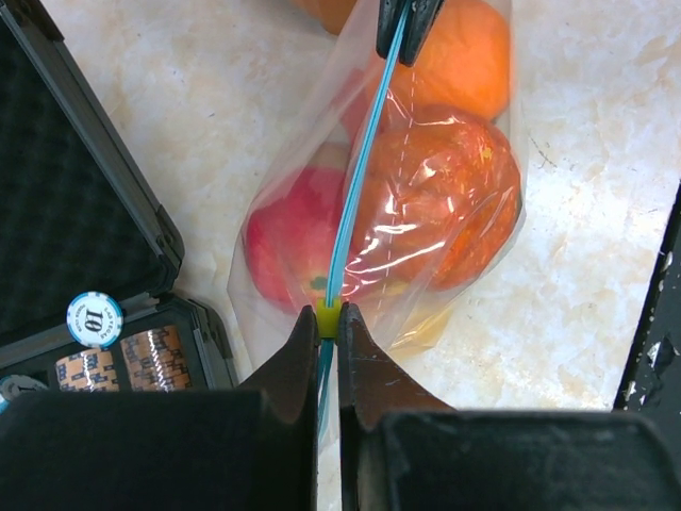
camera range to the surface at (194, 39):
40.4 cm
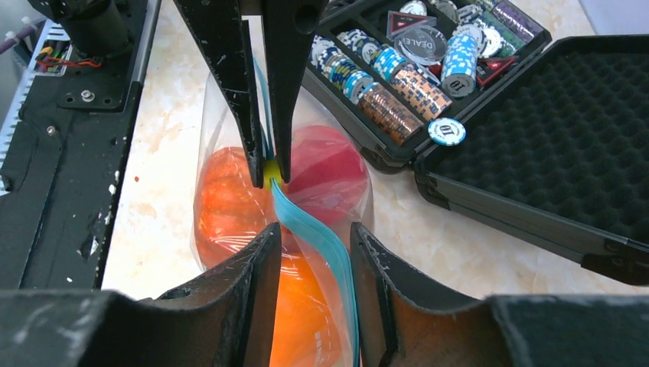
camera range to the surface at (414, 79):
37.7 cm
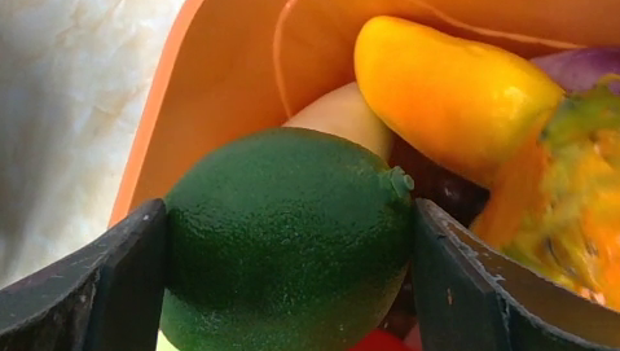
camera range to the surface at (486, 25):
26.4 cm
